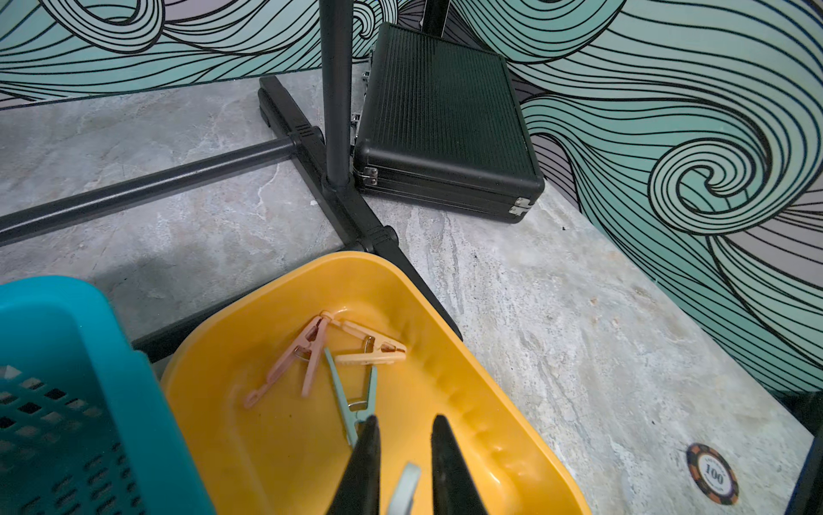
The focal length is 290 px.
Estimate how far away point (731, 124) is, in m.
0.301
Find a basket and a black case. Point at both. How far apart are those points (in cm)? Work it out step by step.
Basket: pixel (92, 446), depth ≈ 18.3 cm
Black case: pixel (444, 151), depth ≈ 30.7 cm
Offset across the image ≈ 32.6 cm
Depth offset = 30.7 - 18.3 = 12.4 cm
Total distance = sqrt(offset across the image^2 + depth offset^2) = sqrt(32.6^2 + 12.4^2) = 34.9 cm
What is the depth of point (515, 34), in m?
0.445
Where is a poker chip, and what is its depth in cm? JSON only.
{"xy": [710, 471], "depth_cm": 24.6}
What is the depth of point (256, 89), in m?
0.414
